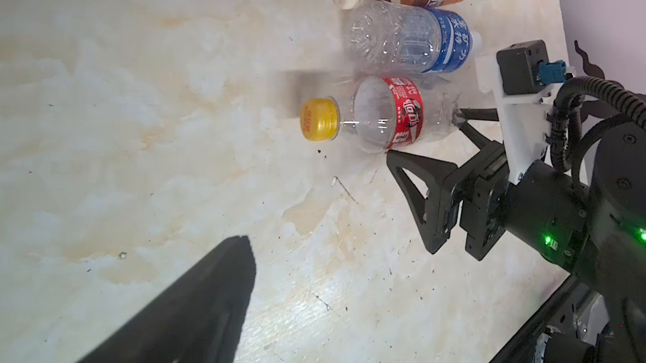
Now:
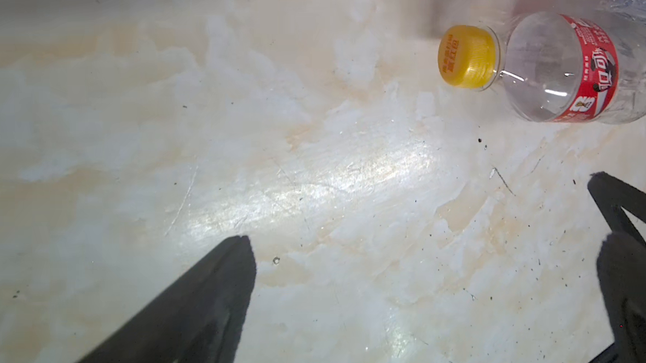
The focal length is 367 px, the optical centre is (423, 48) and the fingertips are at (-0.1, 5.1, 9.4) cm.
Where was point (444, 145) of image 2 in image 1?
[287, 154]
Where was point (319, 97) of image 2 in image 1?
[173, 106]
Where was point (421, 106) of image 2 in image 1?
[264, 119]
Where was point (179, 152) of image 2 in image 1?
[38, 144]
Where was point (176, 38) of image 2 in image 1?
[51, 51]
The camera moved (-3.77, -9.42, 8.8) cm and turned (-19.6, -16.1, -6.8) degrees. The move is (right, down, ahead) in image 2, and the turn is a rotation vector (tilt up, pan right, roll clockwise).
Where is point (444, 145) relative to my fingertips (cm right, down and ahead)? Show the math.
In image 1: (287, 154)
Lens distortion: small
Without the rotation = (287, 154) rotated by (19.6, 16.1, 6.8) degrees = (396, 13)
Parallax in y = 13 − 145 = -132 px
Pixels from centre = 13 − 48 = -35 px
Depth = (focal length × move down − pixels from centre × move ahead) ÷ parallax = (367 × (-9.42) − (-35) × 8.8) ÷ (-132) = (-3457.14 − (-308)) ÷ (-132) = -3149.14 ÷ (-132) = 23.9 cm
Right of the camera ≈ 1.3 cm
Down from the camera ≈ 5.9 cm
Offset = (right, down, depth) − fingertips = (1.3, 5.9, 23.9) − (-0.1, 5.1, 9.4) = (1.4, 0.8, 14.5) cm
Between the fingers? no
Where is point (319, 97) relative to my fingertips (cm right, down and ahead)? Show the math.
In image 1: (173, 106)
Lens distortion: small
Without the rotation = (173, 106) rotated by (19.6, 16.1, 6.8) degrees = (303, -42)
Parallax in y = -42 − 97 = -139 px
Pixels from centre = -42 − 48 = -90 px
Depth = (focal length × move down − pixels from centre × move ahead) ÷ parallax = (367 × (-9.42) − (-90) × 8.8) ÷ (-139) = (-3457.14 − (-792)) ÷ (-139) = -2665.14 ÷ (-139) = 19.2 cm
Right of the camera ≈ -5.4 cm
Down from the camera ≈ 2.4 cm
Offset = (right, down, depth) − fingertips = (-5.4, 2.4, 19.2) − (-0.1, 5.1, 9.4) = (-5.3, -2.7, 9.8) cm
Between the fingers? no
